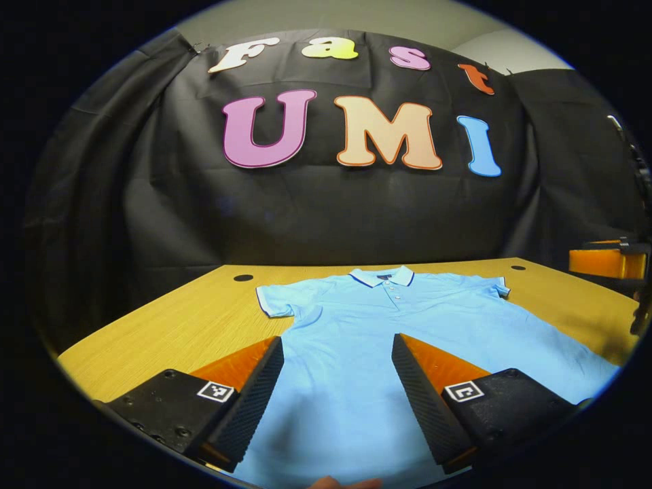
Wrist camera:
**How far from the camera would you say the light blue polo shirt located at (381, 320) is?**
29.7 cm

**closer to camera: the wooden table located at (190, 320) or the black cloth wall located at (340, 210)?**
The wooden table

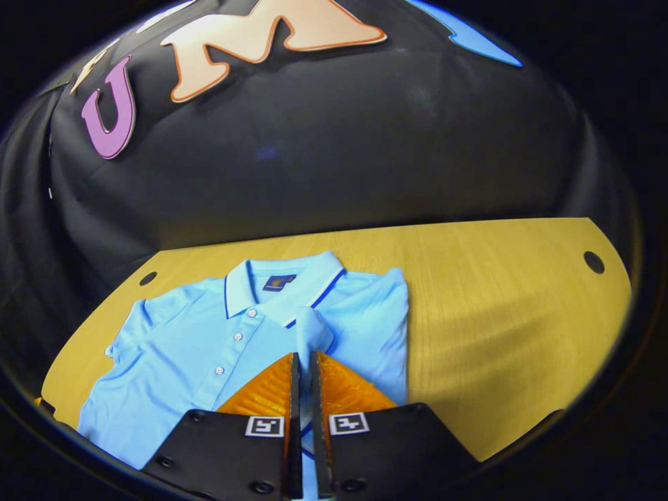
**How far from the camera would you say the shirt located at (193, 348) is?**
19.3 cm

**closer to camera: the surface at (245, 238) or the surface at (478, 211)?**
The surface at (478, 211)

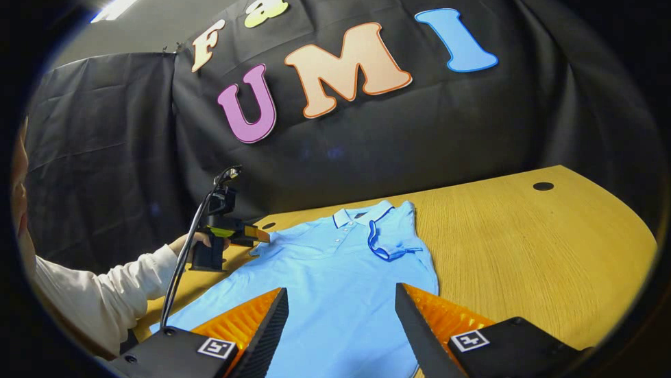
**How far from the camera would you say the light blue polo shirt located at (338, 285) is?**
29.6 cm

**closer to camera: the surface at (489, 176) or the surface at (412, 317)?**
The surface at (412, 317)

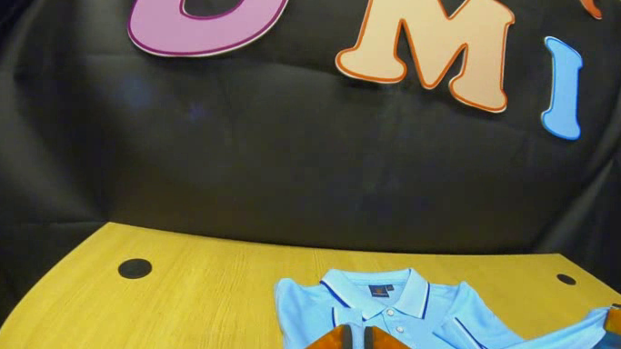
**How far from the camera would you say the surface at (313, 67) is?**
40.2 cm

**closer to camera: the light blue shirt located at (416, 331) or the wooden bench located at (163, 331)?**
The wooden bench

